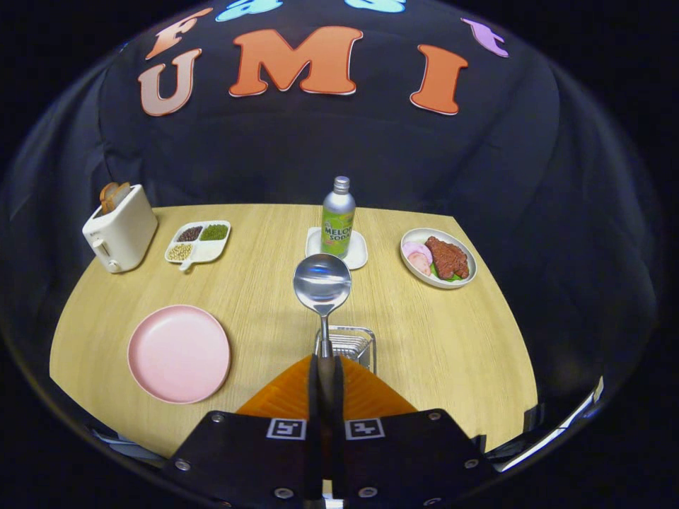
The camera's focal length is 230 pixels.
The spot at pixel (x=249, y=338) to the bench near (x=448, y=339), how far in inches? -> 14.0 inches
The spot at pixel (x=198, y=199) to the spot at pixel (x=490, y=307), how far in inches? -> 39.6 inches
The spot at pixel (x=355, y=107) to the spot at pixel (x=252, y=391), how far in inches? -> 29.3 inches
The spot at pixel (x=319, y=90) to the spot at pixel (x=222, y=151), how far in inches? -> 14.4 inches
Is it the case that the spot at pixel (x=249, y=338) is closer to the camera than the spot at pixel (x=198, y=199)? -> Yes
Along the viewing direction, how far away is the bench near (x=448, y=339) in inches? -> 14.5 inches
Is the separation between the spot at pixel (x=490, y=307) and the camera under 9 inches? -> No
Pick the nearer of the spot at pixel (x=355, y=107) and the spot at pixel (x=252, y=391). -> The spot at pixel (x=252, y=391)
